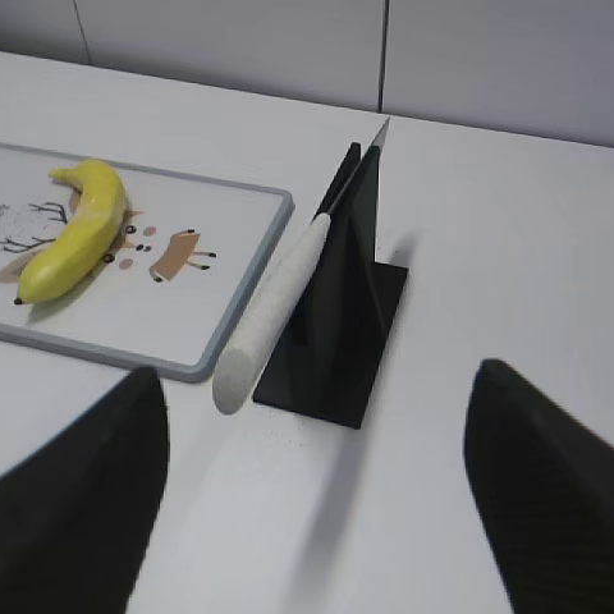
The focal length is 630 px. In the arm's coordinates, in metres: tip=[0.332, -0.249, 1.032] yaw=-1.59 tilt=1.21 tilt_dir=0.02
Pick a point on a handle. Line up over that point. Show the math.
Handle: at (275, 311)
Going straight down, the gripper lands: below the picture
Gap right in the picture ~ -0.029 m
Gap up in the picture ~ 0.134 m
Picture right, in the arm's axes = (cos(yaw), sin(yaw)) = (cos(-1.59), sin(-1.59)) = (-0.019, -1.000)
Picture up, in the arm's axes = (-sin(yaw), cos(yaw)) = (1.000, -0.019)
Move = gap right * picture right + gap up * picture up = -0.029 * (-0.019, -1.000) + 0.134 * (1.000, -0.019) = (0.135, 0.026) m
Target = tip + move = (0.332, -0.249) + (0.135, 0.026) = (0.467, -0.223) m
Distance to move = sqrt(0.135**2 + 0.026**2) = 0.137 m
Already lined up (within 0.02 m)? 0.137 >= 0.02, so no
